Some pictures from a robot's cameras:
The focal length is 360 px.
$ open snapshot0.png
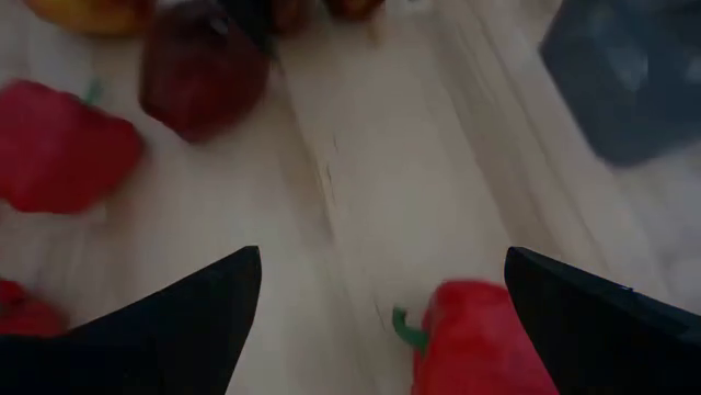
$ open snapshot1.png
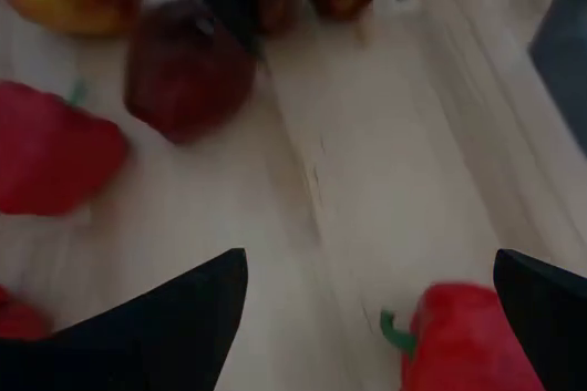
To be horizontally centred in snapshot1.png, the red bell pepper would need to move right.
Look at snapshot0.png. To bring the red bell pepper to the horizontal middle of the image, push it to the right.
